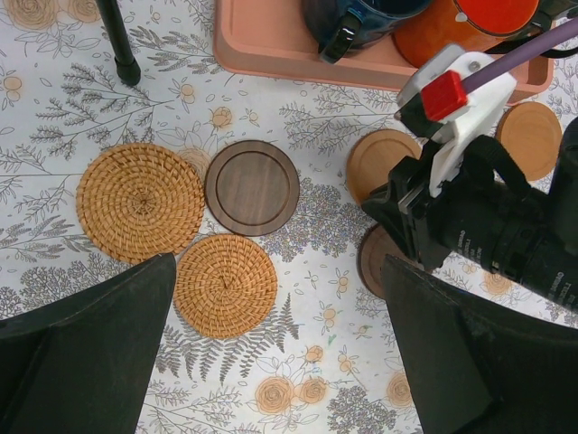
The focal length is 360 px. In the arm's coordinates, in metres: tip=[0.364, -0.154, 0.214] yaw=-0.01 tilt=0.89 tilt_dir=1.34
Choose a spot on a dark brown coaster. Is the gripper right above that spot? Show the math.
Dark brown coaster: at (251, 183)
Going straight down, the gripper lands at: (227, 236)
Error right in the picture ≈ 0.022 m
Error up in the picture ≈ 0.049 m
Picture right, in the arm's axes = (cos(yaw), sin(yaw)) = (cos(-0.01), sin(-0.01)) = (1.000, -0.010)
Picture up, in the arm's axes = (-sin(yaw), cos(yaw)) = (0.010, 1.000)
Move = error right · picture right + error up · picture up = 0.022 · (1.000, -0.010) + 0.049 · (0.010, 1.000) = (0.022, 0.049) m
Target = tip + move = (0.364, -0.154) + (0.022, 0.049) = (0.386, -0.105) m
Distance to move = √(0.022² + 0.049²) = 0.054 m
Lined up (within 0.02 m)? 0.054 ≥ 0.02, so no
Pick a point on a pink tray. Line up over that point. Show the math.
Pink tray: at (264, 38)
Going straight down, the gripper lands at: (227, 236)
Error right in the picture ≈ 0.029 m
Error up in the picture ≈ 0.180 m
Picture right, in the arm's axes = (cos(yaw), sin(yaw)) = (cos(-0.01), sin(-0.01)) = (1.000, -0.010)
Picture up, in the arm's axes = (-sin(yaw), cos(yaw)) = (0.010, 1.000)
Move = error right · picture right + error up · picture up = 0.029 · (1.000, -0.010) + 0.180 · (0.010, 1.000) = (0.031, 0.180) m
Target = tip + move = (0.364, -0.154) + (0.031, 0.180) = (0.395, 0.026) m
Distance to move = √(0.031² + 0.180²) = 0.183 m
Lined up already (within 0.02 m)? 0.183 ≥ 0.02, so no
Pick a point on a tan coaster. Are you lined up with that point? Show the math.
Tan coaster: at (528, 130)
Going straight down, the gripper lands at: (227, 236)
Error right in the picture ≈ 0.341 m
Error up in the picture ≈ 0.118 m
Picture right, in the arm's axes = (cos(yaw), sin(yaw)) = (cos(-0.01), sin(-0.01)) = (1.000, -0.010)
Picture up, in the arm's axes = (-sin(yaw), cos(yaw)) = (0.010, 1.000)
Move = error right · picture right + error up · picture up = 0.341 · (1.000, -0.010) + 0.118 · (0.010, 1.000) = (0.342, 0.115) m
Target = tip + move = (0.364, -0.154) + (0.342, 0.115) = (0.706, -0.039) m
Distance to move = √(0.342² + 0.115²) = 0.361 m
Lined up (within 0.02 m)? 0.361 ≥ 0.02, so no
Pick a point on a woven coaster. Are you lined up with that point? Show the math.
Woven coaster: at (139, 193)
Going straight down, the gripper lands at: (227, 236)
Error right in the picture ≈ -0.077 m
Error up in the picture ≈ 0.038 m
Picture right, in the arm's axes = (cos(yaw), sin(yaw)) = (cos(-0.01), sin(-0.01)) = (1.000, -0.010)
Picture up, in the arm's axes = (-sin(yaw), cos(yaw)) = (0.010, 1.000)
Move = error right · picture right + error up · picture up = -0.077 · (1.000, -0.010) + 0.038 · (0.010, 1.000) = (-0.077, 0.039) m
Target = tip + move = (0.364, -0.154) + (-0.077, 0.039) = (0.287, -0.115) m
Distance to move = √((-0.077)² + 0.039²) = 0.086 m
Lined up (within 0.02 m)? 0.086 ≥ 0.02, so no
